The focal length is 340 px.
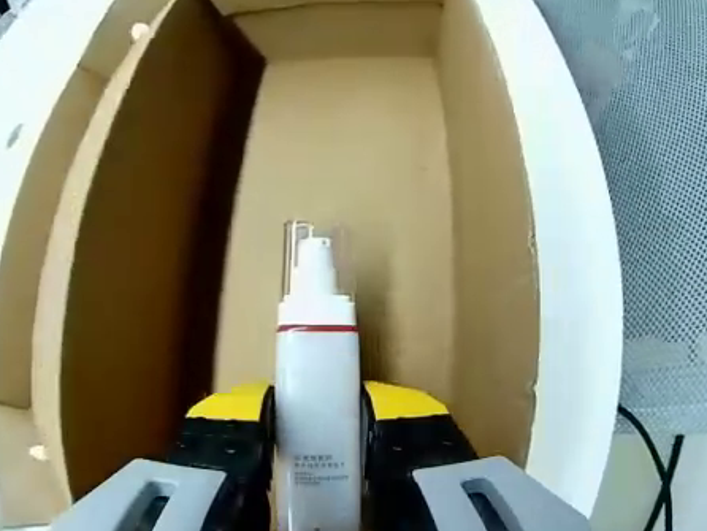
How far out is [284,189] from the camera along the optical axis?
18.6 centimetres

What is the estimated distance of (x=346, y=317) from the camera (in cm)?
11.3

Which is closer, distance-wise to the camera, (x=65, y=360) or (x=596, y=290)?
(x=65, y=360)

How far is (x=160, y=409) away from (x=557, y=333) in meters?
0.219

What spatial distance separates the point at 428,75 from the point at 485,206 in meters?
0.128

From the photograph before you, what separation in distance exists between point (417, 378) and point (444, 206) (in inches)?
3.66

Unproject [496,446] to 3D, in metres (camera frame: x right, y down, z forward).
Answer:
(0.048, 0.060, 0.092)

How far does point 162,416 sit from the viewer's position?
0.139 m

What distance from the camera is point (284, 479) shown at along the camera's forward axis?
0.087 meters

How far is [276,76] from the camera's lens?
20.4 cm

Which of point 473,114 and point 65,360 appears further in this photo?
point 473,114

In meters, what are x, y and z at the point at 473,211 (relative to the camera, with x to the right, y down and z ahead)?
(0.055, -0.023, 0.144)

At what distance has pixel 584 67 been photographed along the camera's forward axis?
0.679ft

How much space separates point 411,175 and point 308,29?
0.119 m

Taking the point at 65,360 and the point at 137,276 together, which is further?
the point at 137,276

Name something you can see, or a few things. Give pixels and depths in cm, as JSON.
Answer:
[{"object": "white pump bottle", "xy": [317, 400], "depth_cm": 9.9}]

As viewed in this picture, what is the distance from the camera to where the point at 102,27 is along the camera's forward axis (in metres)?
0.150

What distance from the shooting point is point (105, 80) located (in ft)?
0.655
